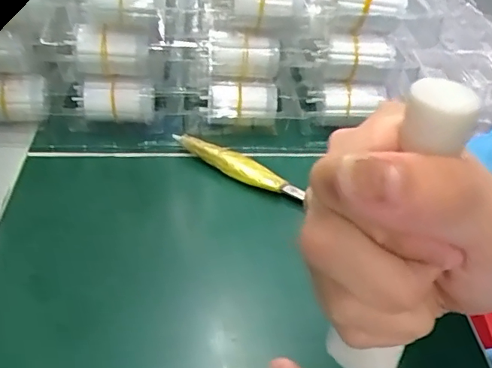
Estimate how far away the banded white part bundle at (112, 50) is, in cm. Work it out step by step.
Edges: (75, 48), (149, 48)
Physical span ≈ 5.8 cm
Span in the image = 149 − 75 = 74 px
Focal length ≈ 510 px
Depth = focal length × physical span / span in the image = 510 × 5.8 / 74 = 40.0 cm
